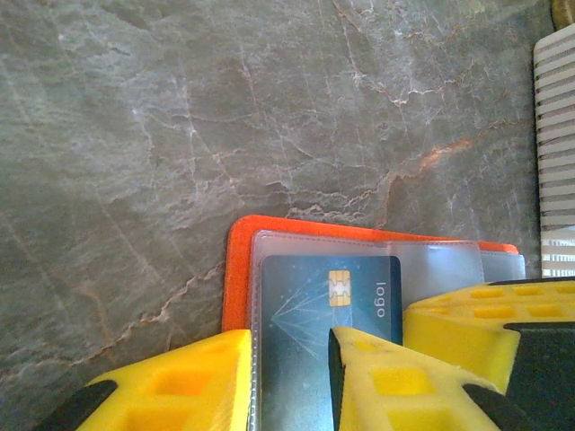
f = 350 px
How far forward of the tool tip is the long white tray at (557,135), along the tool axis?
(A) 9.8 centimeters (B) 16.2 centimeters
(B)
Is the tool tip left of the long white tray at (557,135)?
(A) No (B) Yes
(B)
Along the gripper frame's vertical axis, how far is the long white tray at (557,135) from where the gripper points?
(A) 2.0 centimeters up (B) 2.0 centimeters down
(A)
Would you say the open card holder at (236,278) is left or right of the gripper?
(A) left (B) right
(A)
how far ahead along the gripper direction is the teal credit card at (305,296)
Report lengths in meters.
0.015 meters
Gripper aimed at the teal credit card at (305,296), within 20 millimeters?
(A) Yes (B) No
(A)
